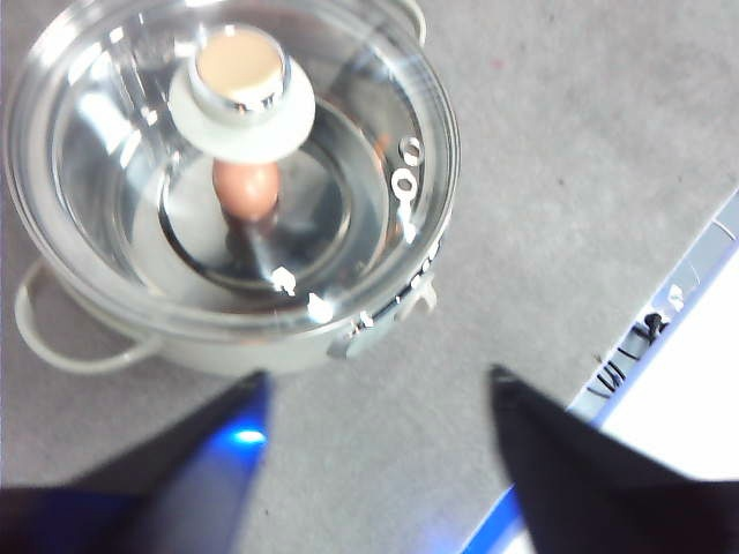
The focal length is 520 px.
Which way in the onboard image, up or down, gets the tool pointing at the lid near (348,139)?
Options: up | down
up
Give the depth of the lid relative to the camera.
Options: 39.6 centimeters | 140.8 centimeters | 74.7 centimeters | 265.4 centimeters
39.6 centimeters
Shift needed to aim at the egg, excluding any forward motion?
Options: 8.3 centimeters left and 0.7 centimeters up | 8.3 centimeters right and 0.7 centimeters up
8.3 centimeters left and 0.7 centimeters up
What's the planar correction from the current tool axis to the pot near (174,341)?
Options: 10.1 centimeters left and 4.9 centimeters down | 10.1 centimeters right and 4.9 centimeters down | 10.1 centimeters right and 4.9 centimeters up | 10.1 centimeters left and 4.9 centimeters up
10.1 centimeters left and 4.9 centimeters down
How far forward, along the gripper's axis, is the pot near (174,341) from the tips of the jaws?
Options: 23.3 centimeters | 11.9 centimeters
11.9 centimeters
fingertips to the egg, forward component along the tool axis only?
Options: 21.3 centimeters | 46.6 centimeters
21.3 centimeters
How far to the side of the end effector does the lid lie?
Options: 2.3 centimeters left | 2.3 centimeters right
2.3 centimeters left
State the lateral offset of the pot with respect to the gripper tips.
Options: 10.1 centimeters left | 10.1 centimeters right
10.1 centimeters left
